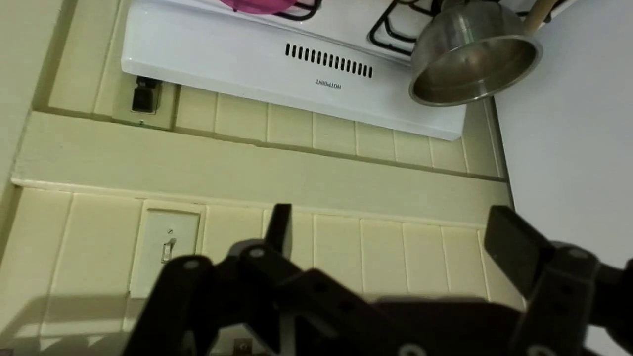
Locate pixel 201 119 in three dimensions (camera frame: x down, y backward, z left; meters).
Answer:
(-0.095, -0.573, 0.186)

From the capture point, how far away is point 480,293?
0.654m

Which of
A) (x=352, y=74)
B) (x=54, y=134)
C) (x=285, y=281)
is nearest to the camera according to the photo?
(x=285, y=281)

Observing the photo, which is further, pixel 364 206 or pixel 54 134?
pixel 364 206

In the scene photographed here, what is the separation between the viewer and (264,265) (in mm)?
109

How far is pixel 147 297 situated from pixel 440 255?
18.72 inches

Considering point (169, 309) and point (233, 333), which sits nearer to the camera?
point (169, 309)

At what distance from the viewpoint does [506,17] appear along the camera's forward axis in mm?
459

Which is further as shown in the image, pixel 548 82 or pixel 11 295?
pixel 548 82

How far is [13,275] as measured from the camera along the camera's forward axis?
43.0cm

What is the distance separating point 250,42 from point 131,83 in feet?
0.631

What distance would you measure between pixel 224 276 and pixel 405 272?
0.547m

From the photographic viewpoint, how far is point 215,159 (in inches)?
21.40

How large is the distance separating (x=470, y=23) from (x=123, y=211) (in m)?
0.517

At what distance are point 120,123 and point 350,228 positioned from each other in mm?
385

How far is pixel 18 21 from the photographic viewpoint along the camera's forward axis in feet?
1.665

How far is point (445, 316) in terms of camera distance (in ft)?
0.298

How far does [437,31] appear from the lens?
0.487m

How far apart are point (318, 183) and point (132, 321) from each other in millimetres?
319

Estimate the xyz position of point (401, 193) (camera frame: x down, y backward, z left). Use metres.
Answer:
(0.024, -0.643, -0.145)

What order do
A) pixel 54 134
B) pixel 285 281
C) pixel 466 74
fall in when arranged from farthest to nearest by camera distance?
pixel 466 74 > pixel 54 134 > pixel 285 281

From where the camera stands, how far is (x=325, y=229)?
0.586m

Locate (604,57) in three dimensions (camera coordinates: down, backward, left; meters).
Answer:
(-0.183, -0.541, -0.425)
